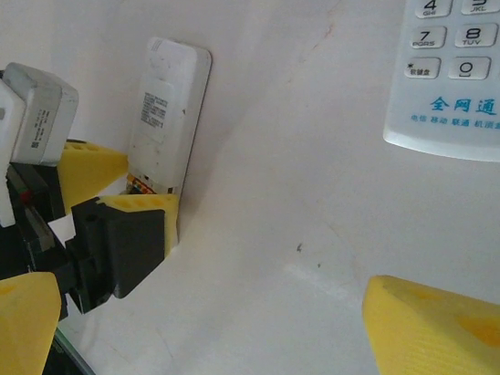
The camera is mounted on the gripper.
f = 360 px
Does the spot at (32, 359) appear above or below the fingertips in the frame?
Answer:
Below
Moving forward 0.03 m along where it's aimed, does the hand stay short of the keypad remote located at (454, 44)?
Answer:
Yes
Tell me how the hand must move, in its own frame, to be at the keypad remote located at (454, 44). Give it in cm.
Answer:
right: 8.2, then up: 5.4, then forward: 5.7
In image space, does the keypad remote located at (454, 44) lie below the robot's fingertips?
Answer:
No
